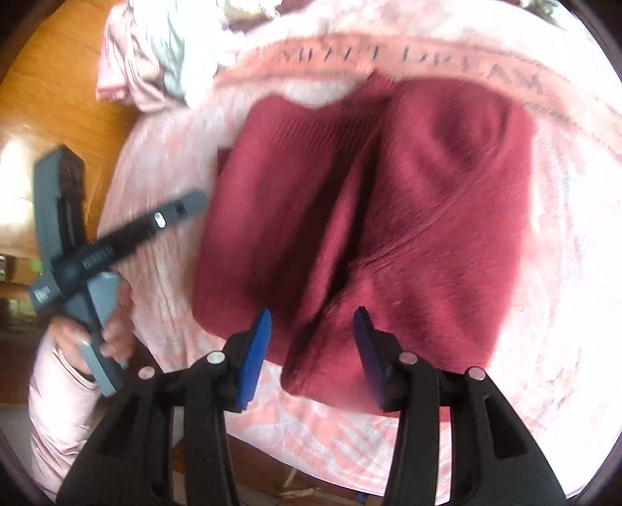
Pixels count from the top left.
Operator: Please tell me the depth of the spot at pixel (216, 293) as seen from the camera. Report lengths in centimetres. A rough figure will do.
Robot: 23 cm.
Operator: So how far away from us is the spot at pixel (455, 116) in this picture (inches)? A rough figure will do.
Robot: 5 in.
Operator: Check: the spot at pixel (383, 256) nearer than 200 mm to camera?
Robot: Yes.
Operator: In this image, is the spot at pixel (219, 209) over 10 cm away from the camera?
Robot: Yes.
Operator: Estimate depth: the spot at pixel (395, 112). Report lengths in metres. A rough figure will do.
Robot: 0.14 m.
